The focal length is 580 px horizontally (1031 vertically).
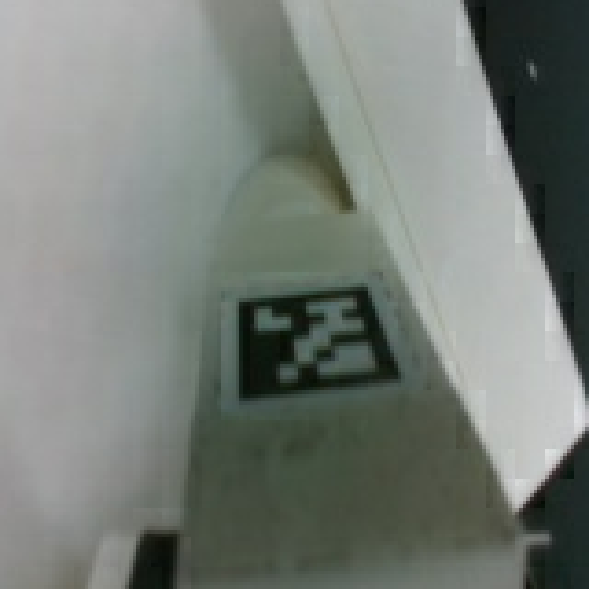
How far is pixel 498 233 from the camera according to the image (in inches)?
4.52

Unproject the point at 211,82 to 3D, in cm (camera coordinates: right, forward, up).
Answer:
(-1.9, 13.0, 2.7)

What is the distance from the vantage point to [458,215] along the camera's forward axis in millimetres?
114

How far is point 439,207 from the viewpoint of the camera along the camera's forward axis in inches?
4.45

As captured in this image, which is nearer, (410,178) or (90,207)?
(410,178)

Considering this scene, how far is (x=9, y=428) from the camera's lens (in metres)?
0.14

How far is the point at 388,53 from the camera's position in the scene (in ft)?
0.35

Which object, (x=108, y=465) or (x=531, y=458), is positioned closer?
(x=531, y=458)

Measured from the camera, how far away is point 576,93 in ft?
0.46

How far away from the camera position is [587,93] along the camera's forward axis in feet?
0.46

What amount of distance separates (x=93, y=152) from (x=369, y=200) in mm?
63

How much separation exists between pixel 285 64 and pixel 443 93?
0.04m

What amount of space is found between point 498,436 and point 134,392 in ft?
0.28

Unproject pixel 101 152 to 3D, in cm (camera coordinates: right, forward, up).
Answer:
(-4.4, 13.1, 1.8)

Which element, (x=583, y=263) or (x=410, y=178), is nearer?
(x=410, y=178)

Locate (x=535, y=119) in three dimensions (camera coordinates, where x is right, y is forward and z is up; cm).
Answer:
(5.8, 14.0, 2.4)

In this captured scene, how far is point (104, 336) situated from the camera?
0.455 feet

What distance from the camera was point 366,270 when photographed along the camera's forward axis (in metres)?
0.09

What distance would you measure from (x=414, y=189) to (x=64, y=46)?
0.253 ft

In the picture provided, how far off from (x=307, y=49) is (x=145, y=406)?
67 millimetres

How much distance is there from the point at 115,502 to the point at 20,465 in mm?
23
